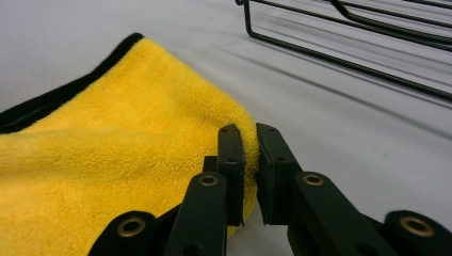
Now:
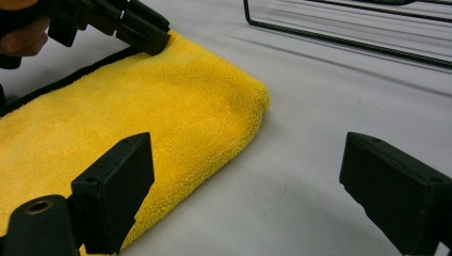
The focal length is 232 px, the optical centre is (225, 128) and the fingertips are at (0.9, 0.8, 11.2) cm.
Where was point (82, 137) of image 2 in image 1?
[44, 197]
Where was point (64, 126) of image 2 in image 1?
[22, 179]
